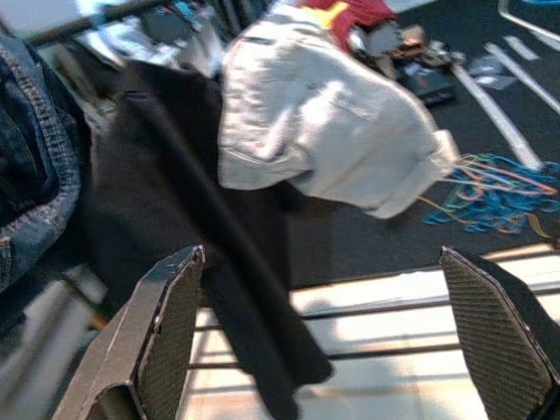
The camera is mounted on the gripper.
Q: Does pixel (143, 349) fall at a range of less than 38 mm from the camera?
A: No.
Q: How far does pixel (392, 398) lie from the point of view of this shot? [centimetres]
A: Estimated at 85.8 cm.
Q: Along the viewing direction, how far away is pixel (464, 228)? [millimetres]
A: 1012 mm from the camera.
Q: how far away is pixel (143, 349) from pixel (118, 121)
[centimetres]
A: About 37.5 cm, straight-line.
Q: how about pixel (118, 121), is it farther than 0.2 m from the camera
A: Yes.
